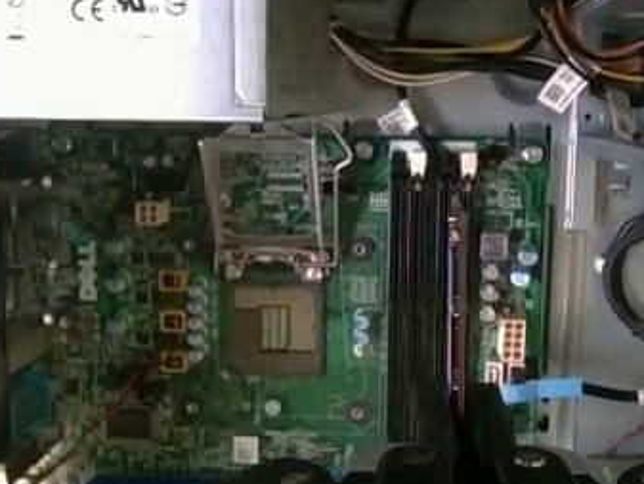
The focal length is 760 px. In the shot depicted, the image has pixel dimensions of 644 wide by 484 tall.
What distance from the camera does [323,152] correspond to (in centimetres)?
32.4

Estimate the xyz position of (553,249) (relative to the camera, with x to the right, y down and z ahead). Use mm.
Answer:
(103, 3, 329)

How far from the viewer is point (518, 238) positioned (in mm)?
319

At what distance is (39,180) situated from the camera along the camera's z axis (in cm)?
33.8

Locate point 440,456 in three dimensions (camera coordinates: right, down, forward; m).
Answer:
(0.019, 0.034, 0.121)

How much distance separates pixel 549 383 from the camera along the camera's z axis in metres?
0.31

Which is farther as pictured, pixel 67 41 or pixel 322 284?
pixel 322 284

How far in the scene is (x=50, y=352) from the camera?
0.36 metres

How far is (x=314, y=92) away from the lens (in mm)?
267

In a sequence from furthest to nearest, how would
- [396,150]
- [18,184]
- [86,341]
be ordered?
[86,341], [18,184], [396,150]

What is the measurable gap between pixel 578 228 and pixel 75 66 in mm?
219

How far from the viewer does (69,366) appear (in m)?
0.36

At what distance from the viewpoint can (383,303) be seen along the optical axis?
0.33 meters

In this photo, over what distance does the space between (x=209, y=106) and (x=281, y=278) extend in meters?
0.16

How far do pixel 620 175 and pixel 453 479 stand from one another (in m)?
0.24

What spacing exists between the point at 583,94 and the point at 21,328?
26.7cm

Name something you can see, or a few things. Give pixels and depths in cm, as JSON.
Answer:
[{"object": "green motherboard", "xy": [100, 251], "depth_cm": 34.4}, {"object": "processor socket", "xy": [272, 328], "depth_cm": 34.0}]

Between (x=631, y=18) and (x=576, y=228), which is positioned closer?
(x=631, y=18)
